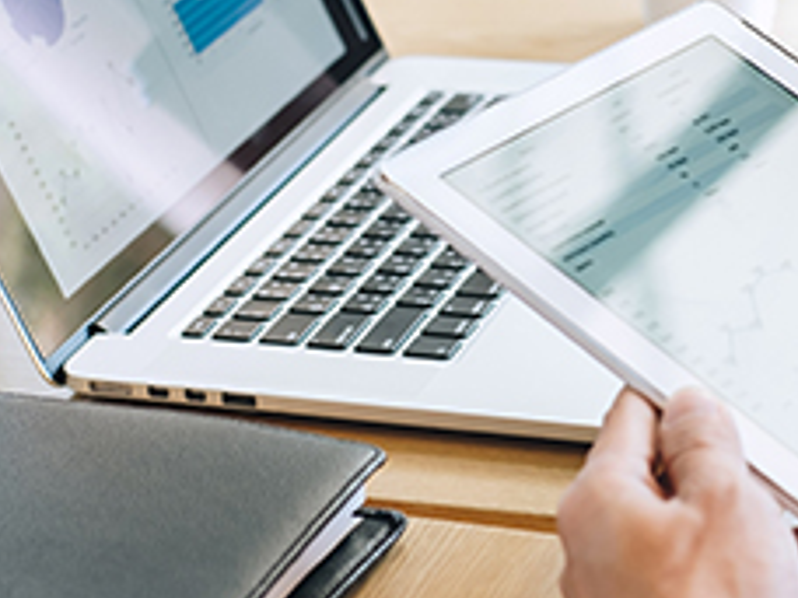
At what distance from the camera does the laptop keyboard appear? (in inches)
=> 35.5 in.
